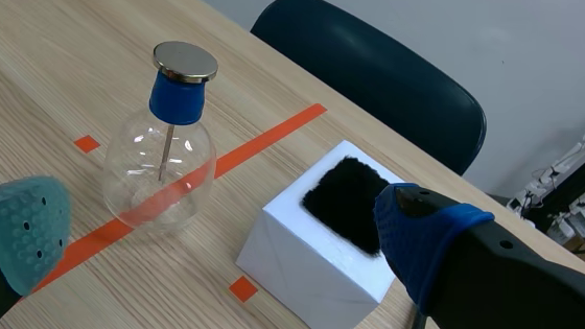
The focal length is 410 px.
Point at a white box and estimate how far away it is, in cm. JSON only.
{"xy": [322, 276], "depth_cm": 31.1}
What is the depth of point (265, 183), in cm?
45.7
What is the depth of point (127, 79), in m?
0.507
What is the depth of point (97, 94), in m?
0.471
